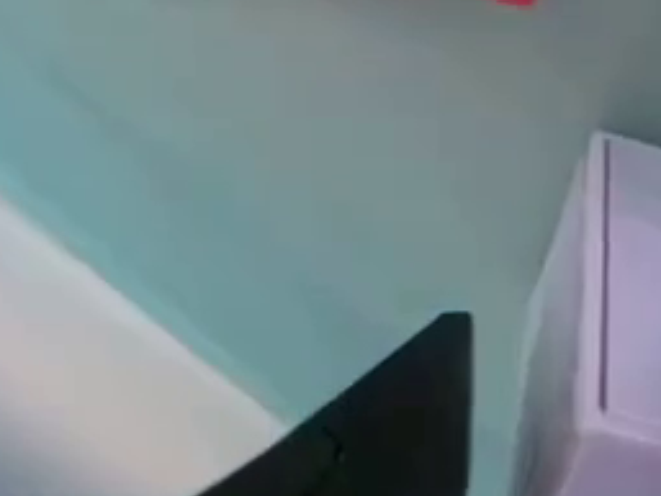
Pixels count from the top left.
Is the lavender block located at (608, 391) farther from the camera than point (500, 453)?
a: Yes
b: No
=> b: No
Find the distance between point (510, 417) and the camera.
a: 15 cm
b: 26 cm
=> a: 15 cm
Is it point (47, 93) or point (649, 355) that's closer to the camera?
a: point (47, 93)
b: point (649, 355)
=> b: point (649, 355)
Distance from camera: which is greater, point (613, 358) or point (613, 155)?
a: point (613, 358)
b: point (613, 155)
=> b: point (613, 155)
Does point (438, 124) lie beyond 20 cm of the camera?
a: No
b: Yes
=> a: No
